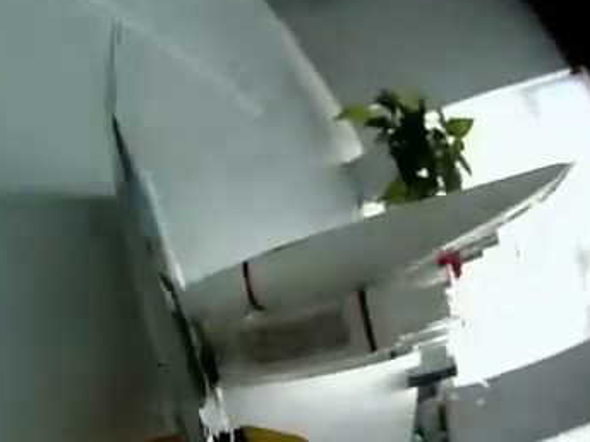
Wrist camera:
Can you tell me which is farther away, point (469, 259) or point (307, 11)?

point (307, 11)

Can you tell me which is farther away, point (163, 84) or point (326, 417)?

point (326, 417)

Can you tell me which is farther away, point (47, 184) or point (515, 280)?

point (515, 280)

camera to point (390, 67) distance pls
(Unit: cm)

236.0

In three-dimensional space, how far apart are point (390, 67) and point (163, 84)? (Unit: cm)

248.3

Between point (515, 280) and point (469, 259), what's the distance? (Unit: cm)

236.7

